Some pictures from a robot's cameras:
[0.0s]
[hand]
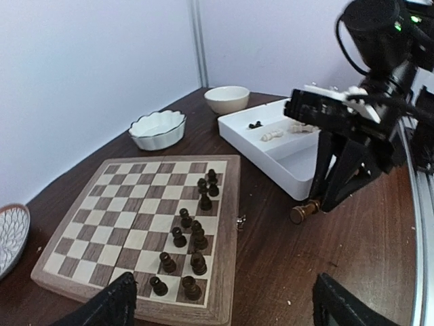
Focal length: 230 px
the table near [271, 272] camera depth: 9.9 inches
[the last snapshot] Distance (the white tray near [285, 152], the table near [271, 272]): 9.4 inches
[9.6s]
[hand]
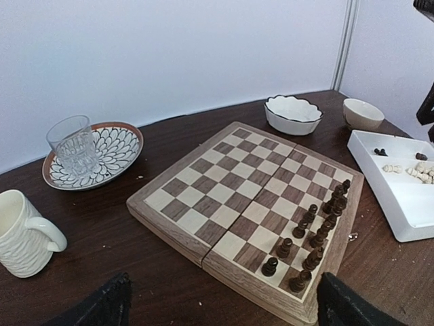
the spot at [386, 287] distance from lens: 8.9 inches
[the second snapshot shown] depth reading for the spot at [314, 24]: 23.5 inches
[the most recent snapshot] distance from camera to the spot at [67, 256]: 9.9 inches
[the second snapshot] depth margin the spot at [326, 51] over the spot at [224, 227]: 16.1 inches
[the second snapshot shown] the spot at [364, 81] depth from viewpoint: 27.3 inches
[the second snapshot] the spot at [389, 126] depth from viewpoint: 22.8 inches
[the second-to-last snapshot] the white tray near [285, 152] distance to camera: 16.6 inches
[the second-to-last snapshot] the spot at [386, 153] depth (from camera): 7.4 inches
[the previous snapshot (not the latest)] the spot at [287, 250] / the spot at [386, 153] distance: 6.6 inches
